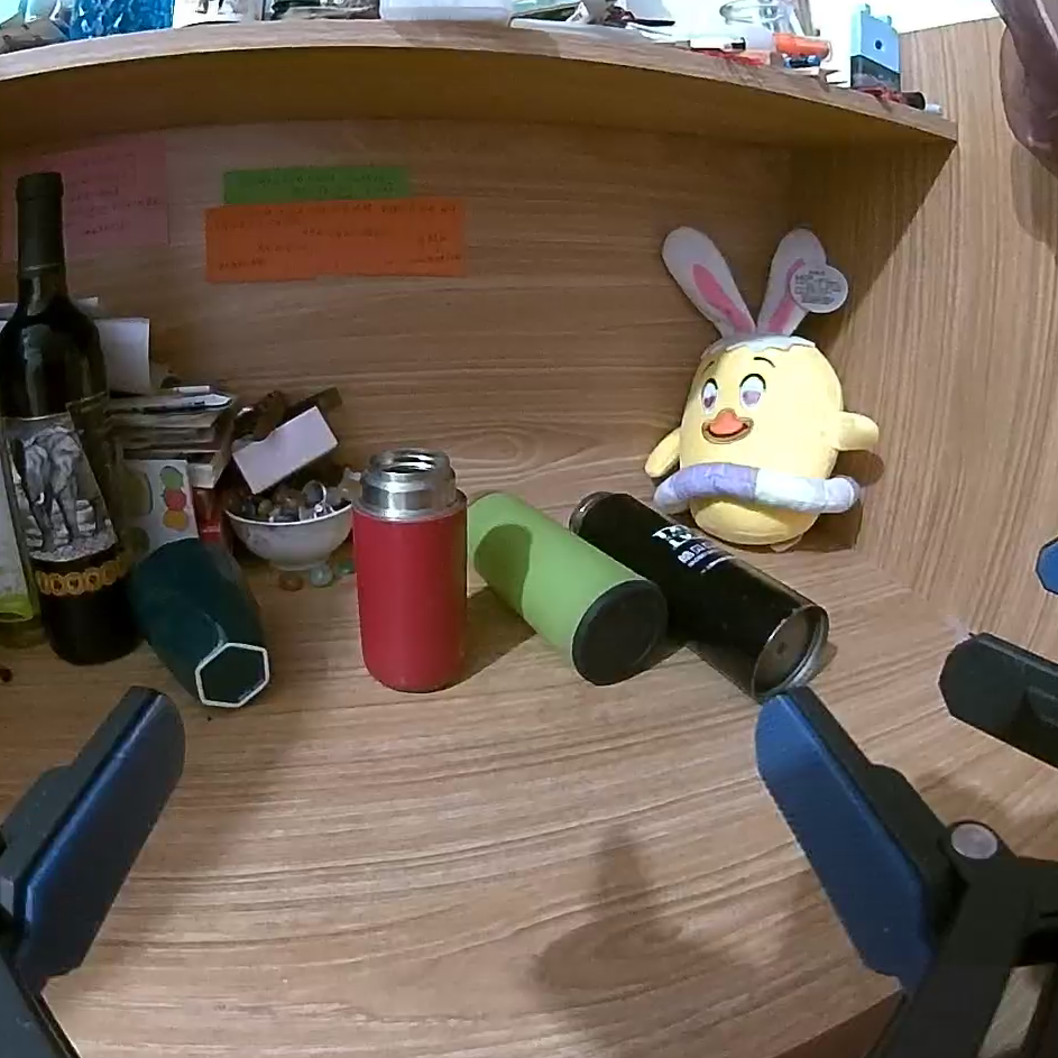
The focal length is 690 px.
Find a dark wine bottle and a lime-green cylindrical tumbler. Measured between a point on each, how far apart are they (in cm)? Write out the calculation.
Dark wine bottle: pixel (63, 456), depth ≈ 33.5 cm
Lime-green cylindrical tumbler: pixel (562, 596), depth ≈ 38.4 cm
Difference in the image plane ≈ 28.9 cm
Depth difference = 38.4 − 33.5 = 4.9 cm
Total distance = √(difference in the image plane² + depth difference²) = √(28.9² + 4.9²) = 29.3 cm
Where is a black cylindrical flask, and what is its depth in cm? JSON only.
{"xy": [702, 590], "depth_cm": 38.4}
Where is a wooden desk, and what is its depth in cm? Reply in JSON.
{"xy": [428, 884], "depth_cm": 25.2}
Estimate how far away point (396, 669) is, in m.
0.372
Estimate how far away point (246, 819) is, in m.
0.279
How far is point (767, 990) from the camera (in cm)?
19.0
